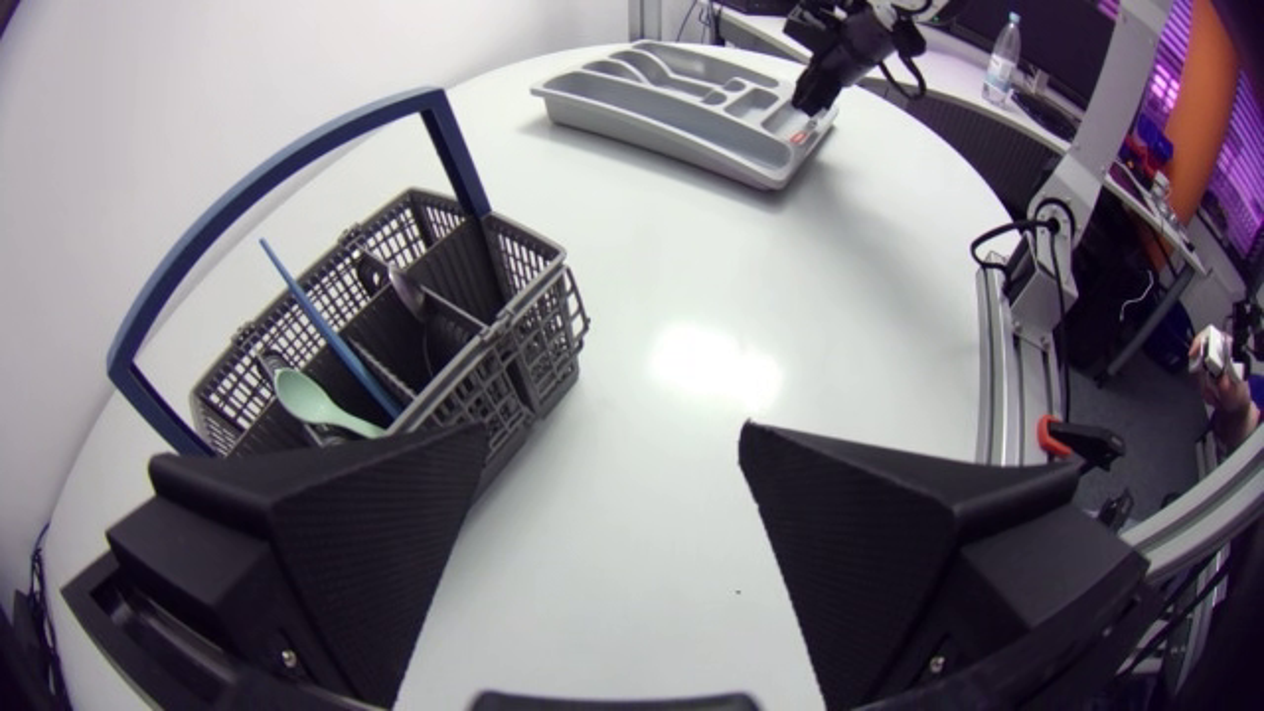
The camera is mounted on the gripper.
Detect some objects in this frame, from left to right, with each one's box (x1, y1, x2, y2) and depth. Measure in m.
- mint green spoon: [273, 367, 385, 438], 0.183 m
- gray cutlery tray: [531, 41, 837, 190], 0.498 m

